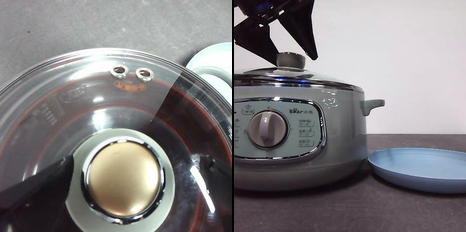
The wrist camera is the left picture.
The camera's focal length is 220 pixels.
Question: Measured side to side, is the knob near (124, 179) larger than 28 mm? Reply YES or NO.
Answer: YES

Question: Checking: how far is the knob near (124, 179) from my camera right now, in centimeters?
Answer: ~11.6 cm

